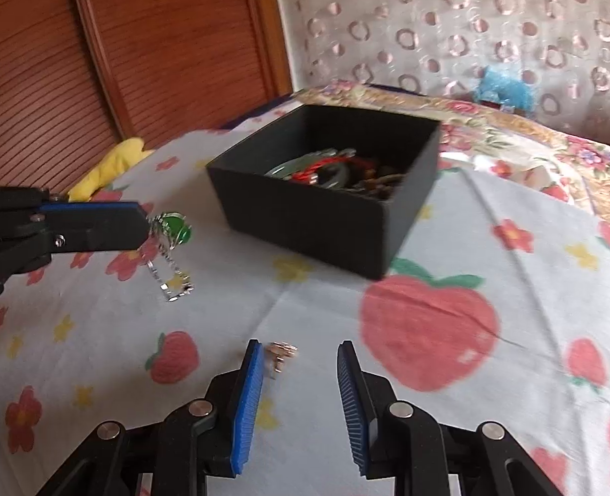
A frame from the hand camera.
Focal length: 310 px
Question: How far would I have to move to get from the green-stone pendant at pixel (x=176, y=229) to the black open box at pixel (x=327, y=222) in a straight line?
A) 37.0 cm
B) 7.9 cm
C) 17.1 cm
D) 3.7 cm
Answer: B) 7.9 cm

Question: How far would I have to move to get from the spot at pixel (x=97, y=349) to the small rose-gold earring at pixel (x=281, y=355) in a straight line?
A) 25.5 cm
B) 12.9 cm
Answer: B) 12.9 cm

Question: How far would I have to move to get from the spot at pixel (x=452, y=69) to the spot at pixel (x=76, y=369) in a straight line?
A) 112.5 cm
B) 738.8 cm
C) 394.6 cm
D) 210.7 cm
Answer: D) 210.7 cm

